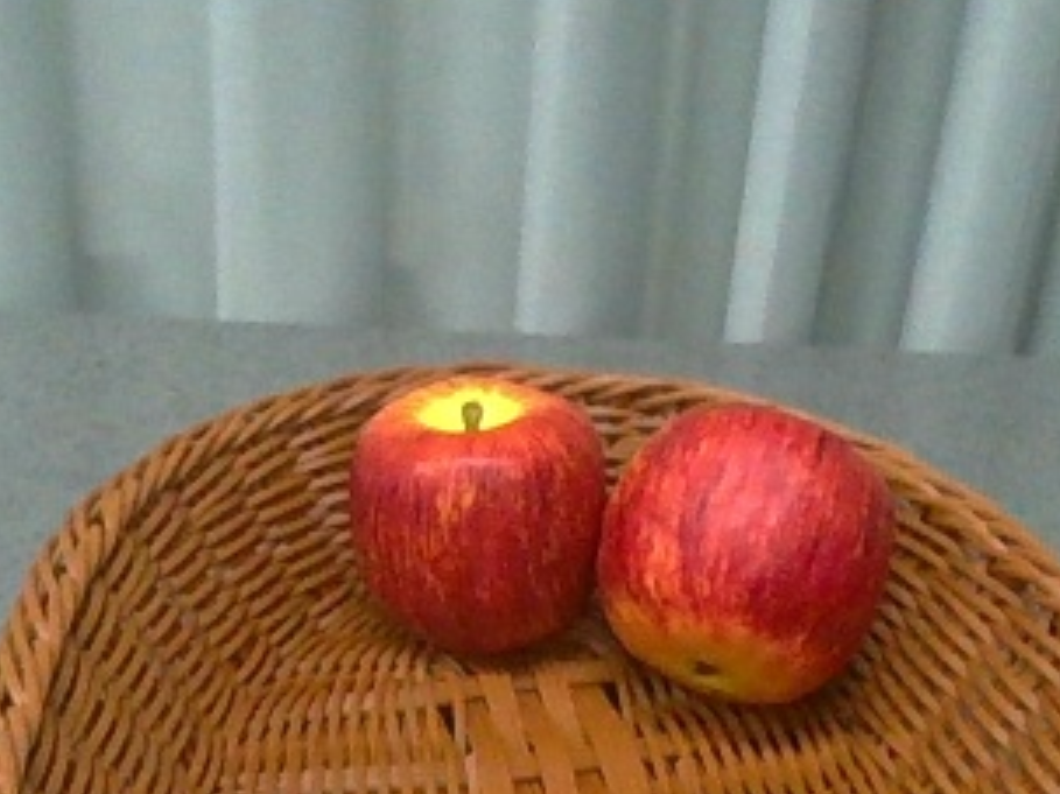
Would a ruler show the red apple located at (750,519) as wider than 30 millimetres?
yes
